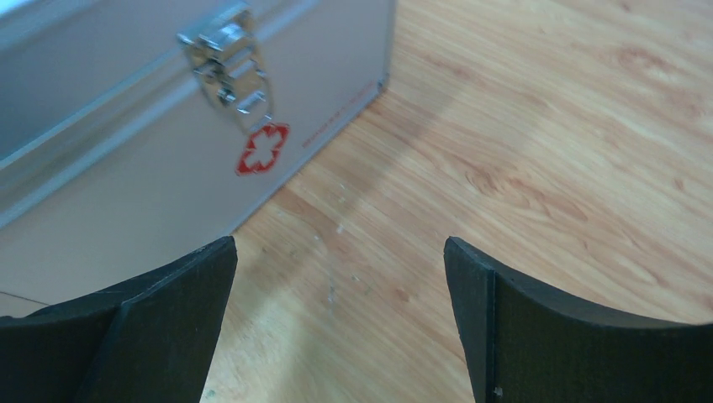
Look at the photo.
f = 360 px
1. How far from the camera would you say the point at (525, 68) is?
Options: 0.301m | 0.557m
0.301m
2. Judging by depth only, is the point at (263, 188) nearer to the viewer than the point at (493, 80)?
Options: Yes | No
Yes
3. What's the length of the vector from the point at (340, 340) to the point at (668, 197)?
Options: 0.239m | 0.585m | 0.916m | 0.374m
0.239m
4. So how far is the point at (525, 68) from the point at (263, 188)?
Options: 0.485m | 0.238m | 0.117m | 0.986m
0.238m
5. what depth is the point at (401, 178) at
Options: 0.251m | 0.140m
0.251m
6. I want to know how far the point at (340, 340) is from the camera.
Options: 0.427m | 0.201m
0.201m
